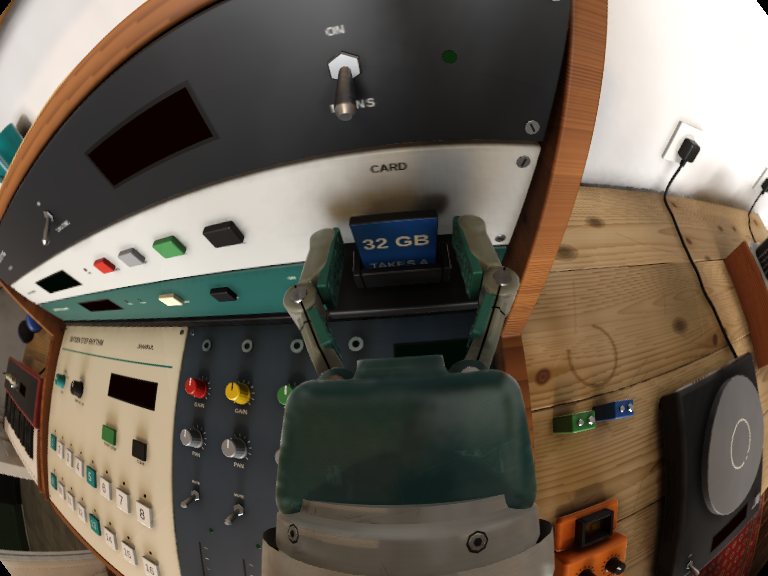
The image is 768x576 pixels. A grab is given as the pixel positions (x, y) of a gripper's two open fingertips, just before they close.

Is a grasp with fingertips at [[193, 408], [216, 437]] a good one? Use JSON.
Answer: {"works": false, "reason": "misses"}

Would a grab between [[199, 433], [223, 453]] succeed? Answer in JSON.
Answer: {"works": false, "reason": "finger_hits_object"}

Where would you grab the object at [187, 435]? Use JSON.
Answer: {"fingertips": [[195, 417], [196, 457]]}

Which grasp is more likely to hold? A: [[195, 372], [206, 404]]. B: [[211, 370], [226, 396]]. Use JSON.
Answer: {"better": "A", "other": "misses"}

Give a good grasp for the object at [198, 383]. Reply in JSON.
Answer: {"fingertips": [[196, 406], [203, 369]]}

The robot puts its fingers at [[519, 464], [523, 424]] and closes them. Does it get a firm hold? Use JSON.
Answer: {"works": false, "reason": "misses"}

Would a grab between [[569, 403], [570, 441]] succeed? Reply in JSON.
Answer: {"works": true}

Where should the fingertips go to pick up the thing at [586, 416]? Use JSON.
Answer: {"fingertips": [[568, 403], [571, 441]]}

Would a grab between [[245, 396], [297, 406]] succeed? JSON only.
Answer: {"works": false, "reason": "misses"}

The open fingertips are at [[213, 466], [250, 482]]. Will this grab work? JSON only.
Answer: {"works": false, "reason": "misses"}

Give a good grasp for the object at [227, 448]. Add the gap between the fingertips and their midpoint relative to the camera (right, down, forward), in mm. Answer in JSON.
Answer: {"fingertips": [[236, 427], [240, 468]], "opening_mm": 38, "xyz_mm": [-130, 142, 201]}

